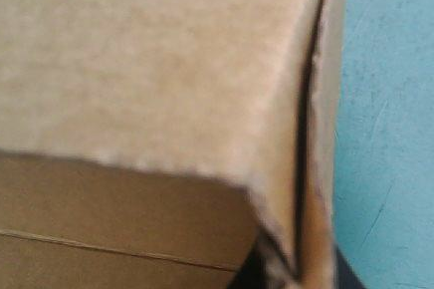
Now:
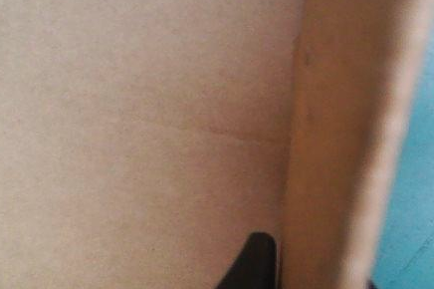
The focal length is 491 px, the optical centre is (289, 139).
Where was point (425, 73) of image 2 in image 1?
[371, 117]
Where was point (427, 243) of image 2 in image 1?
[388, 205]
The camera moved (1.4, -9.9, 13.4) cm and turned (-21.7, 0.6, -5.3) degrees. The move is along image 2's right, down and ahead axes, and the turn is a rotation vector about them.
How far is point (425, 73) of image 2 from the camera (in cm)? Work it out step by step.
Match in image 1: (371, 117)
Lens distortion: small
Without the rotation = (371, 117) rotated by (21.7, -0.6, 5.3) degrees = (384, -73)
Shift in y = -73 - 73 = -146 px
Pixels from centre = -73 - 139 = -212 px
Depth = (focal length * move down - pixels from centre * move ahead) / shift = (491 * (-9.9) - (-212) * 13.4) / (-146) = (-4860.9 - (-2840.8)) / (-146) = -2020.1 / (-146) = 13.8 cm
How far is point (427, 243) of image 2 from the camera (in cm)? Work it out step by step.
Match in image 1: (388, 205)
Lens distortion: small
Without the rotation = (388, 205) rotated by (21.7, -0.6, 5.3) degrees = (387, 25)
Shift in y = 25 - 243 = -218 px
Pixels from centre = 25 - 139 = -114 px
Depth = (focal length * move down - pixels from centre * move ahead) / shift = (491 * (-9.9) - (-114) * 13.4) / (-218) = (-4860.9 - (-1527.6)) / (-218) = -3333.3 / (-218) = 15.3 cm
